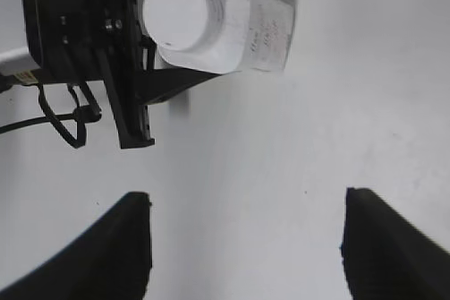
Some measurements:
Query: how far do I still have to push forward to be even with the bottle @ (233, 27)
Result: 0.145 meters
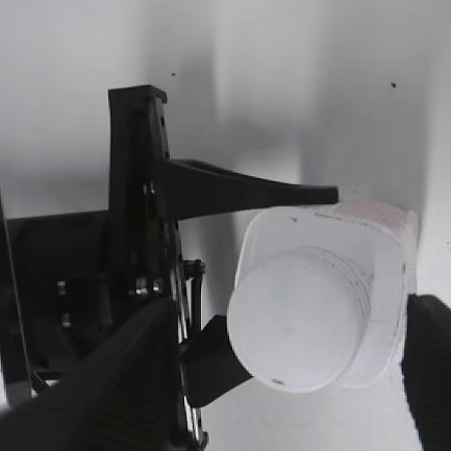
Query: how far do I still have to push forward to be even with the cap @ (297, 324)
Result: 0.018 meters
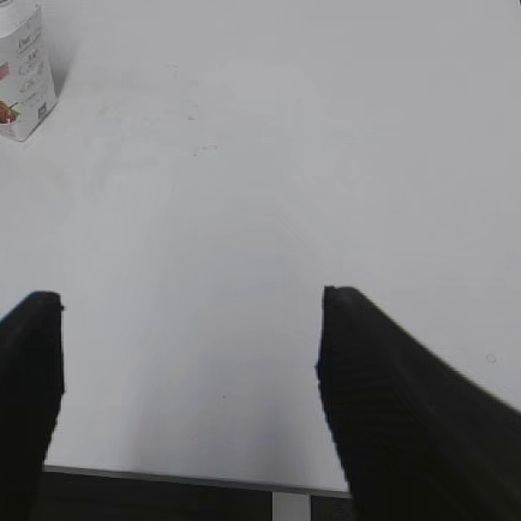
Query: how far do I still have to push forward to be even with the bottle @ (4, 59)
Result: 0.304 meters
